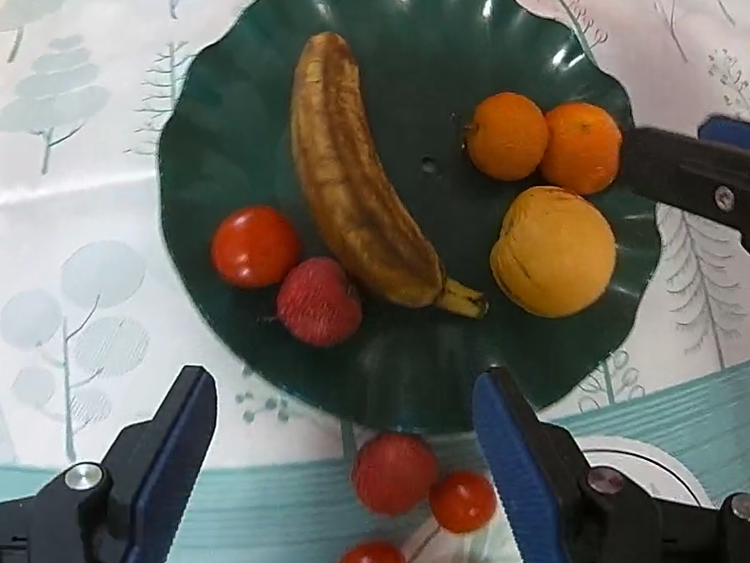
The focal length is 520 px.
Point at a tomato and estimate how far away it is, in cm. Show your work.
Pixel: (255, 244)
Edge pixels: (213, 261), (295, 234)
Apparent size = sqrt((295 - 213)^2 + (261 - 234)^2) = 86 px
Physical size ≈ 3.5 cm
Depth = focal length * physical size / apparent size = 520 * 3.5 / 86 = 21.2 cm
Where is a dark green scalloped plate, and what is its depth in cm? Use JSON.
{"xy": [436, 43], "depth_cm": 26.5}
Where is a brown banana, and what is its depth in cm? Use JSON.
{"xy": [357, 210], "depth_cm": 19.8}
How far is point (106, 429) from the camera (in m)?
0.205
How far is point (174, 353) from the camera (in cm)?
21.8
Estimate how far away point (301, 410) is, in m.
0.212
